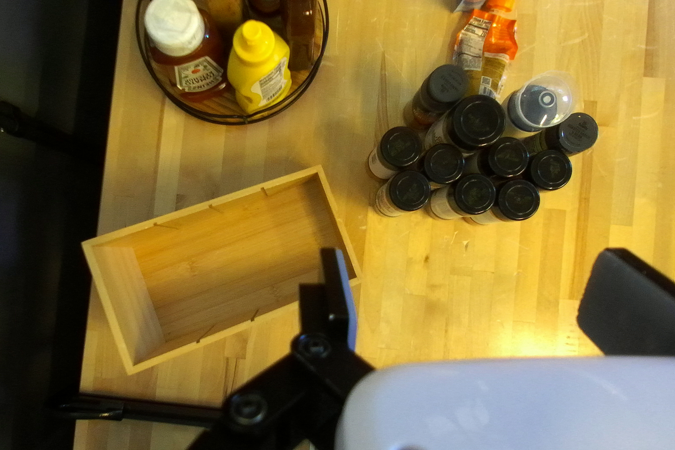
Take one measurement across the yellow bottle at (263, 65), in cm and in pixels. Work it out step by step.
Real size ≈ 6.6 cm
Edges: (227, 68), (287, 64)
Size in the image = √((287 - 227)² + (68 - 64)²) = 60 px
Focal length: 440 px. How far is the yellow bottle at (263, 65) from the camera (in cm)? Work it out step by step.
Distance = focal length × real size / size in the image = 440 × 6.6 / 60 = 48.4 cm
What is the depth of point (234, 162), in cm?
58.5
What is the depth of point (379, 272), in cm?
57.3
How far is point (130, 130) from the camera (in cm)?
59.1
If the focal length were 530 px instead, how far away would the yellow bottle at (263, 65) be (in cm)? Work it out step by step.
Distance = focal length × real size / size in the image = 530 × 6.6 / 60 = 58.3 cm
